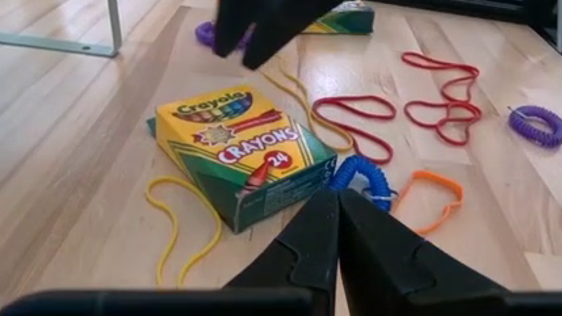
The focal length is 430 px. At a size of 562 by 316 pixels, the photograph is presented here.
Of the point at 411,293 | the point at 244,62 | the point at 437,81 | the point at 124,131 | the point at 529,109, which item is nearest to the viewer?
the point at 411,293

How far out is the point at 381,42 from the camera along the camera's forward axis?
467mm

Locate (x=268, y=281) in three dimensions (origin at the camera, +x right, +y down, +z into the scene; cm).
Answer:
(-0.2, 1.8, 6.3)

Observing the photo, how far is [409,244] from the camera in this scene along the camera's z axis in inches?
2.89

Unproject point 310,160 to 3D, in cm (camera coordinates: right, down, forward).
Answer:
(1.7, 0.1, 24.4)

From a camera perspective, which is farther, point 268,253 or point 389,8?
point 389,8

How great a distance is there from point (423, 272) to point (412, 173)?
0.772 ft

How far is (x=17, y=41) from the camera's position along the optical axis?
37.2cm

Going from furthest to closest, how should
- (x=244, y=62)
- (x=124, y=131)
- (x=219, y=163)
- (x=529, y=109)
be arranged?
1. (x=529, y=109)
2. (x=124, y=131)
3. (x=244, y=62)
4. (x=219, y=163)

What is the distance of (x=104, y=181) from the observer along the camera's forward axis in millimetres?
254

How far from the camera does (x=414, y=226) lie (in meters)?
0.25

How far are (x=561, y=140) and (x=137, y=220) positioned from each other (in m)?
0.33

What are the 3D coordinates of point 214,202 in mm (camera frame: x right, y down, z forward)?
(-37, 25, 243)

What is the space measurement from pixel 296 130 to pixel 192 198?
0.07 m

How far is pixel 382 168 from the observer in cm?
29.3

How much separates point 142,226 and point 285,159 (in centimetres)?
8.5

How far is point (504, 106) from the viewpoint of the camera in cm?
38.4

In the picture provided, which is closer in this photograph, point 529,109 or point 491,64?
point 529,109

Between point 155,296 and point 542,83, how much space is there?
502 mm

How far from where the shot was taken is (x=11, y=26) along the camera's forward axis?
0.39 m

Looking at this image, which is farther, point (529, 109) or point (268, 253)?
point (529, 109)

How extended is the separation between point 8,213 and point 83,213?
3.7cm

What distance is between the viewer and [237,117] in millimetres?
266
